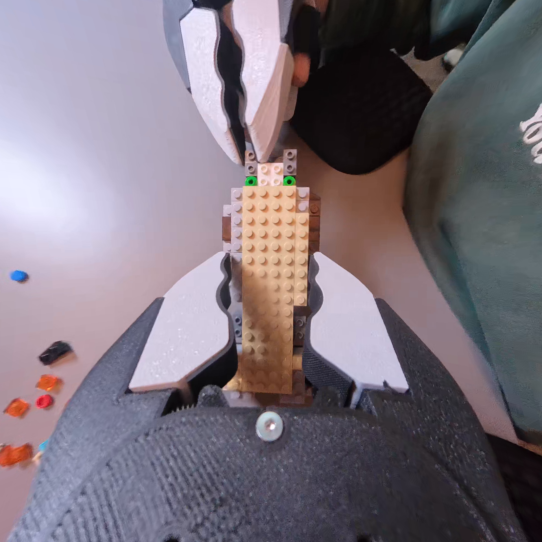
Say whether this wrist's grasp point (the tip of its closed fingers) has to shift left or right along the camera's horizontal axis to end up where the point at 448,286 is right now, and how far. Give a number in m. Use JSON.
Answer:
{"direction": "right", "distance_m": 0.174}

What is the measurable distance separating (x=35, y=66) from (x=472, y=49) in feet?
1.32

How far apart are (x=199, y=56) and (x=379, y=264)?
21.1 centimetres

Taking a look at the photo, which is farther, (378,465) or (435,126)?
(435,126)

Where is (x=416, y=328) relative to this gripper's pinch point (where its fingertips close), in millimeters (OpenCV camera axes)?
(136, 62, 68)

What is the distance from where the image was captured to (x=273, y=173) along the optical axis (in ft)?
0.46

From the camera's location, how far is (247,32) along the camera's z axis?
122 mm

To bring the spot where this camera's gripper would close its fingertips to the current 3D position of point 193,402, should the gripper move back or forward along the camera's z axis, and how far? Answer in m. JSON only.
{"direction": "back", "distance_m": 0.078}

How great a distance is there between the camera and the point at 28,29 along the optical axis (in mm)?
216

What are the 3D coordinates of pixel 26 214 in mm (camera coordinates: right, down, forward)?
(-189, -44, 176)

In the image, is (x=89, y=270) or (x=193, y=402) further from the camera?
(x=89, y=270)

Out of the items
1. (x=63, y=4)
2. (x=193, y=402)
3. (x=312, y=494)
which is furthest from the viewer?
(x=63, y=4)

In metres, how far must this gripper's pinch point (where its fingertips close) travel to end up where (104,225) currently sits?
0.14

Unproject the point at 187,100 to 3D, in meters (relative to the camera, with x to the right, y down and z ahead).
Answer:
(-0.085, -0.172, 0.230)

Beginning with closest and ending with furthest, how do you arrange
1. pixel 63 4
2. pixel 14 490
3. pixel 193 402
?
pixel 193 402 → pixel 14 490 → pixel 63 4

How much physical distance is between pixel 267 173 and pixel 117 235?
134 mm

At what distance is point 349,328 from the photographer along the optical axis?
0.08m

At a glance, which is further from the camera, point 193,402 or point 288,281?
point 288,281

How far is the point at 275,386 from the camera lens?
0.14 metres

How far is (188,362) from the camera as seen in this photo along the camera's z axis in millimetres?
67

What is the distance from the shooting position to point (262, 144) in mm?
133

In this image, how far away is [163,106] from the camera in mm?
223

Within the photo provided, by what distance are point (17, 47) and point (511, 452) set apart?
55.3cm

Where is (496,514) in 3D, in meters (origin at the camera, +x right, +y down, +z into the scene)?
(0.041, 0.045, 0.042)

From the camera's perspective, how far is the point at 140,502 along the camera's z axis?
4.0cm

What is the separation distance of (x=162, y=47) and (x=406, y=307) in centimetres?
36.5

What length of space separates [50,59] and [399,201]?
36.8 cm
